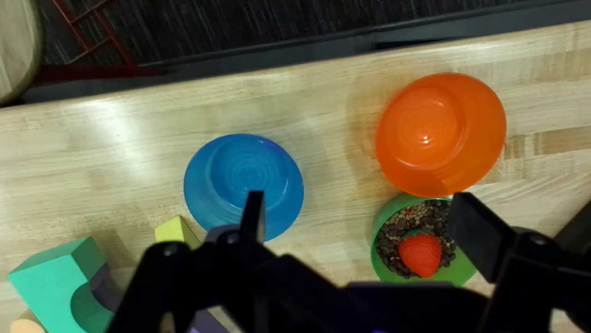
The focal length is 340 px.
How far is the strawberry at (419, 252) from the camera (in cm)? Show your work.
Real size ~ 4.4 cm
Edge pixels: (408, 268), (433, 235)
Size in the image = sqrt((433 - 408)**2 + (268 - 235)**2) = 41 px
Distance from the camera = focal length * real size / size in the image = 340 * 4.4 / 41 = 36.5 cm
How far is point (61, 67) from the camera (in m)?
0.812
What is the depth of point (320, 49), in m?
1.206
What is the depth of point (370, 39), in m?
1.195
